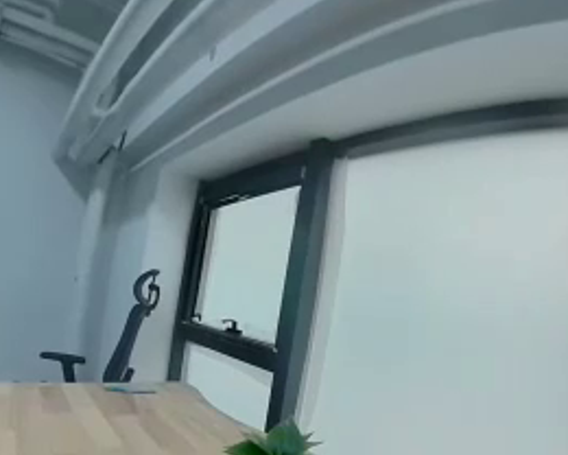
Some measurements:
Depth-wise, which is further back, the point at (464, 132) or the point at (101, 182)?
Answer: The point at (101, 182).
Which sits closer to the camera, the point at (20, 219) or the point at (309, 296), in this frame?
Answer: The point at (309, 296).
Roughly how far is the point at (101, 182) from the point at (237, 267) in the actual scene? Roughly is fine.
Answer: Around 1.3 meters.
